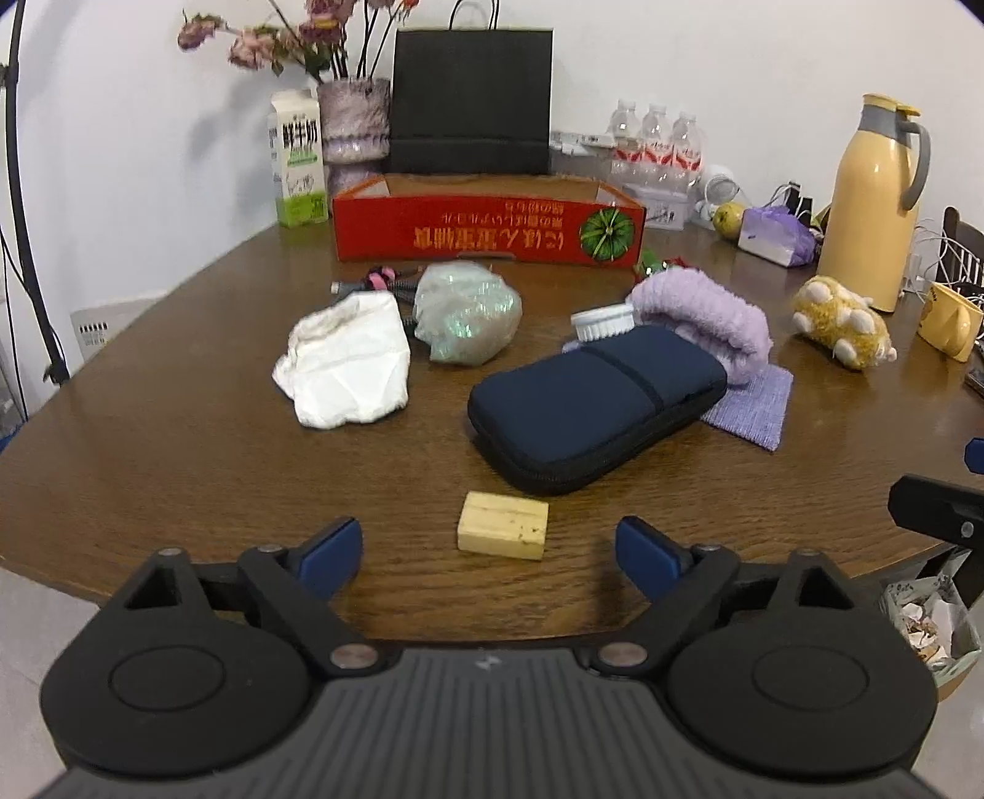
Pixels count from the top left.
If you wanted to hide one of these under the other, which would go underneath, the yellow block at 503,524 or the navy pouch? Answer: The yellow block.
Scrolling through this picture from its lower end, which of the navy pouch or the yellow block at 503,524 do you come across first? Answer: The yellow block.
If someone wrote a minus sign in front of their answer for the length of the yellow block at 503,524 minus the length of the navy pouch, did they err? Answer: No.
